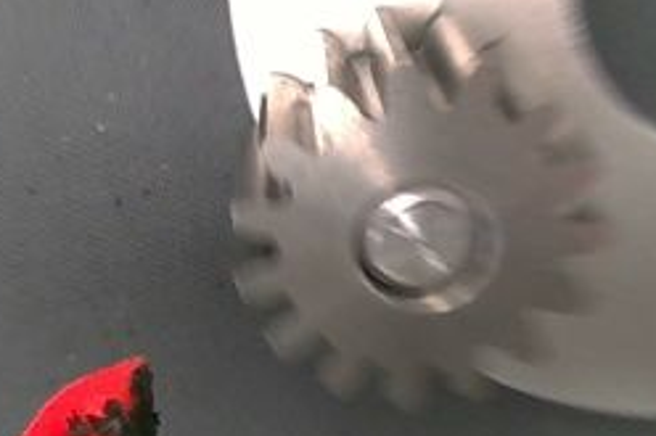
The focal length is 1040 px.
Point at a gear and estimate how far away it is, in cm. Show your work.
Location: (413, 215)
Edge pixels: (283, 77), (518, 359)
Apparent size = √((518 − 283)² + (359 − 77)²) = 367 px
Physical size ≈ 4.7 cm
Distance from the camera = focal length × physical size ÷ apparent size = 1040 × 4.7 ÷ 367 = 13.3 cm
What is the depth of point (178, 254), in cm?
15.3
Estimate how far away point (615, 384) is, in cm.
15.7
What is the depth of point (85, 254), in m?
0.152
